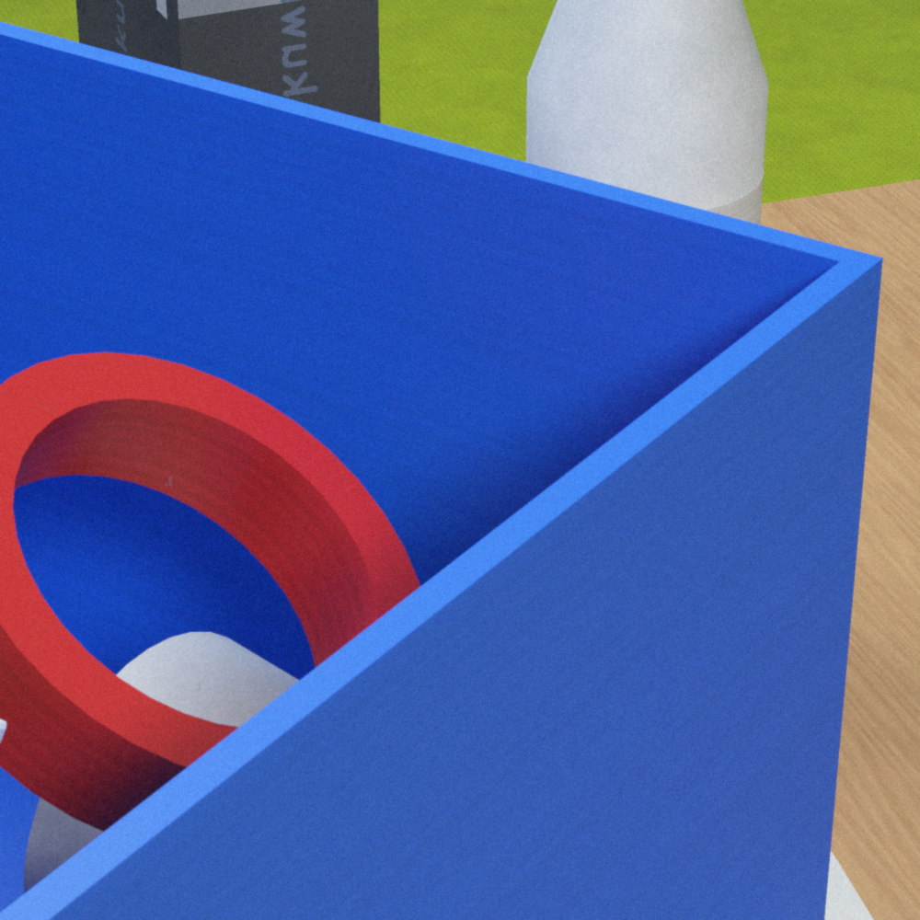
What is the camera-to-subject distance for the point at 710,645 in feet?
1.532

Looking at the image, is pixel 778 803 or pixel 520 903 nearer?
pixel 520 903

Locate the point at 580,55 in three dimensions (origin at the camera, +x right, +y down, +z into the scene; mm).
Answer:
(29, -97, 624)

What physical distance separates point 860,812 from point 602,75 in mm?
186

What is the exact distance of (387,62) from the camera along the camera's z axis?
3333 mm

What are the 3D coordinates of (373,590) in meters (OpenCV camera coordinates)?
(-0.017, 0.025, 0.503)

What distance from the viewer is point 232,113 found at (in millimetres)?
554

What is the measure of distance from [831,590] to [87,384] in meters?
0.150

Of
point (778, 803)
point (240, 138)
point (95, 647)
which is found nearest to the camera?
point (778, 803)

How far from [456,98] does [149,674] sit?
9.014 feet

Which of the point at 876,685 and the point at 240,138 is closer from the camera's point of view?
the point at 240,138

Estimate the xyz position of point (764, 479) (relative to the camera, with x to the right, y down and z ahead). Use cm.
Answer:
(5.5, 0.4, 46.6)

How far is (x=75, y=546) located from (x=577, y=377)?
17.1cm

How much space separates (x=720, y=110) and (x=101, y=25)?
215 mm

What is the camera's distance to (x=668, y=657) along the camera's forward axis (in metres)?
0.453

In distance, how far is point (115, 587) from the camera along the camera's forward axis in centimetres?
64.4

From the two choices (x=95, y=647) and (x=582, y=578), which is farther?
(x=95, y=647)

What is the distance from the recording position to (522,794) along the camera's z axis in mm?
420

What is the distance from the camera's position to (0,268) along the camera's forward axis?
61.9 centimetres

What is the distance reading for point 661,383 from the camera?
1.699 feet

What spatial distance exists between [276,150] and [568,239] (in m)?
0.073

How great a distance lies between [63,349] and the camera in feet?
2.026

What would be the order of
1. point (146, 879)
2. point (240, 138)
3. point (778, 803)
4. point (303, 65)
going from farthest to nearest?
1. point (303, 65)
2. point (240, 138)
3. point (778, 803)
4. point (146, 879)
